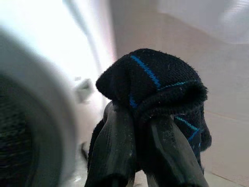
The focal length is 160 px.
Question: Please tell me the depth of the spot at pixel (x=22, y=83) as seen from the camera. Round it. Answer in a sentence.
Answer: The spot at pixel (x=22, y=83) is at a depth of 15 centimetres.

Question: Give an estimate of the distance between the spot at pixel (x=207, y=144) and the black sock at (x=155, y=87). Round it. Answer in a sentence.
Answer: Measured point to point, the spot at pixel (x=207, y=144) and the black sock at (x=155, y=87) are 8 centimetres apart.

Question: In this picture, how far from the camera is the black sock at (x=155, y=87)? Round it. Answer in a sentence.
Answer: The black sock at (x=155, y=87) appears at a camera distance of 7 centimetres.

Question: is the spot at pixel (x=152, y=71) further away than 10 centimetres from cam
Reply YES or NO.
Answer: NO

